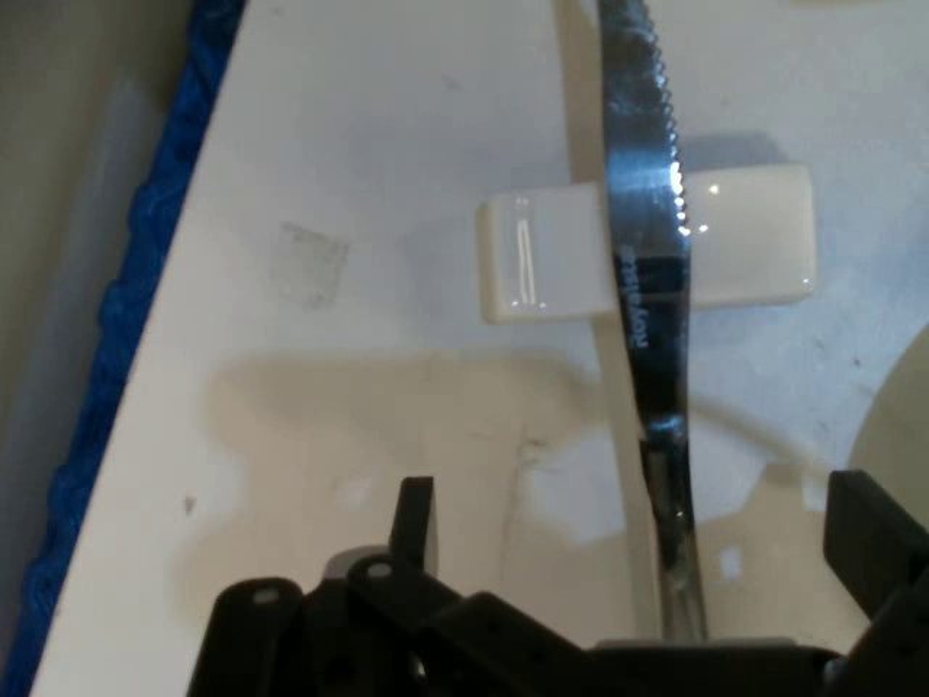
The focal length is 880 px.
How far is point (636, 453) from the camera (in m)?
0.219
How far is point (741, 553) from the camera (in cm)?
21.5
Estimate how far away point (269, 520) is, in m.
0.231
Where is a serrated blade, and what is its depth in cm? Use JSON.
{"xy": [649, 233], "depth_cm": 20.3}
